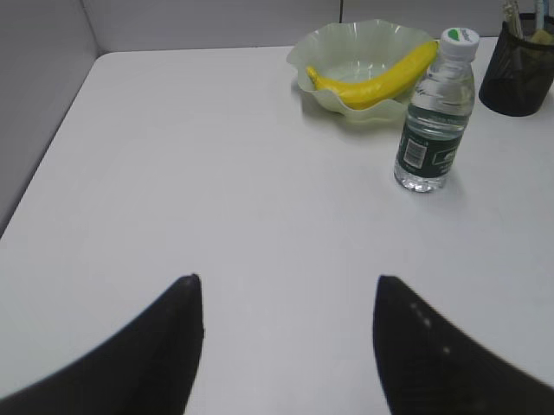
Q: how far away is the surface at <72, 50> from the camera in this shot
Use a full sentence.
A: The image puts the surface at <72, 50> at a depth of 62.0 centimeters.
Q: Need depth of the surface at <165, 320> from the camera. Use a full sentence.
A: Measured from the camera, the surface at <165, 320> is 9.1 centimeters away.
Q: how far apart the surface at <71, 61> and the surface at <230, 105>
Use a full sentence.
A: Going straight from the surface at <71, 61> to the surface at <230, 105> covers 24.1 centimeters.
